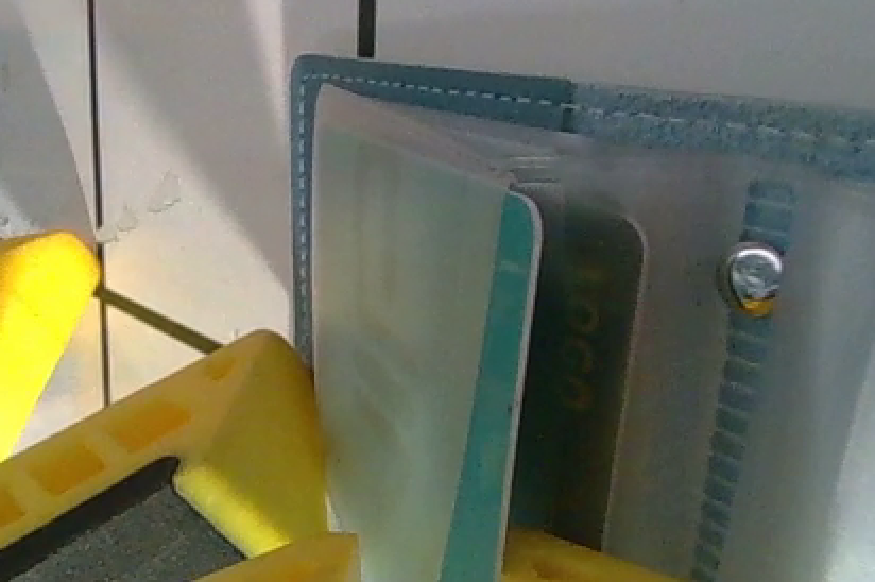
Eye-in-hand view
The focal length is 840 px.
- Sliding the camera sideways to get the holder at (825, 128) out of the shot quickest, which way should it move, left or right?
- left
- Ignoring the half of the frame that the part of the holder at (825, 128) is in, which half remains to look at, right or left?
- left
